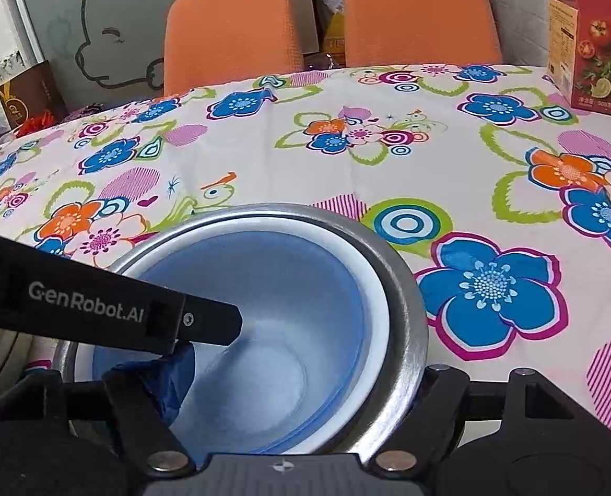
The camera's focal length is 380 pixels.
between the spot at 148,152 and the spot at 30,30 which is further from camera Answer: The spot at 30,30.
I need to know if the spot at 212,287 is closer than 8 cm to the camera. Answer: No.
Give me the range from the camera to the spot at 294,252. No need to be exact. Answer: 14 cm.
